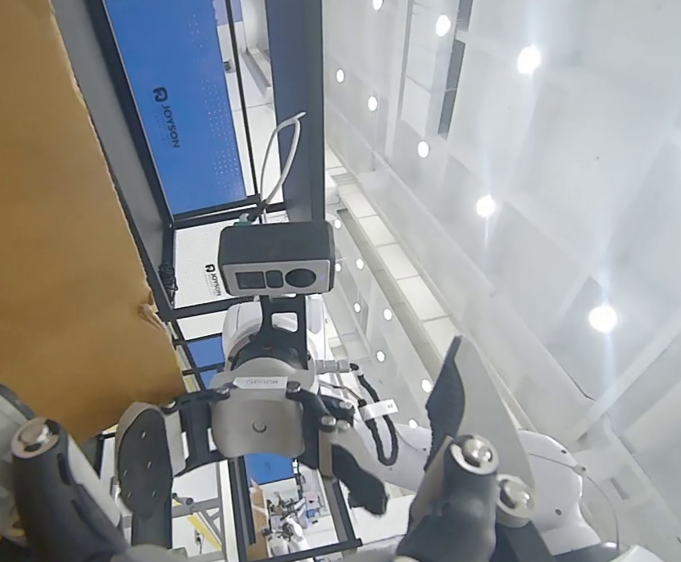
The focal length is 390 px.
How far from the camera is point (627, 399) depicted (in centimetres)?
411.0

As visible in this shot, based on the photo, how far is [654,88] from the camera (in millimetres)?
3378

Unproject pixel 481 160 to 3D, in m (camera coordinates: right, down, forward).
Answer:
(1.615, -1.384, 5.089)

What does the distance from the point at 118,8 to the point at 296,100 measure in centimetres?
220.7

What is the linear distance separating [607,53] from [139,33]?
3.631 meters

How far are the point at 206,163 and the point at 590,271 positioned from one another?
12.291ft

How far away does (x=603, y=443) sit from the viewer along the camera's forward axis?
434.6cm

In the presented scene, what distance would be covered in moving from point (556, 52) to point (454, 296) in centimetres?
310.0

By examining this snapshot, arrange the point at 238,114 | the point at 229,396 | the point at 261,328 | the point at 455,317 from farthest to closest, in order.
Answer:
the point at 455,317 → the point at 238,114 → the point at 261,328 → the point at 229,396

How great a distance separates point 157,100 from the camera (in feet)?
8.191

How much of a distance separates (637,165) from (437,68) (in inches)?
101.95

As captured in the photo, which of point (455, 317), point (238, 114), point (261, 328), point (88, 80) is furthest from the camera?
point (455, 317)

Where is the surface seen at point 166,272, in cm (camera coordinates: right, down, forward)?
(-37.5, -2.2, 81.2)

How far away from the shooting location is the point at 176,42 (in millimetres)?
2343

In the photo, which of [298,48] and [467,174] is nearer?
[298,48]

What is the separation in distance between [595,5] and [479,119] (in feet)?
4.950

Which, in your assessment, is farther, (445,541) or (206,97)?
(206,97)

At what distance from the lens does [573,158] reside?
419.2 centimetres

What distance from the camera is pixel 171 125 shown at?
2631 mm

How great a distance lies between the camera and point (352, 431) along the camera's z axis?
20.8cm

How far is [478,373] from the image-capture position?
102 mm

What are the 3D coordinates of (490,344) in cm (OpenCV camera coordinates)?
(201.3, 87.3, 569.7)

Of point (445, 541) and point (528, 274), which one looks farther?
point (528, 274)
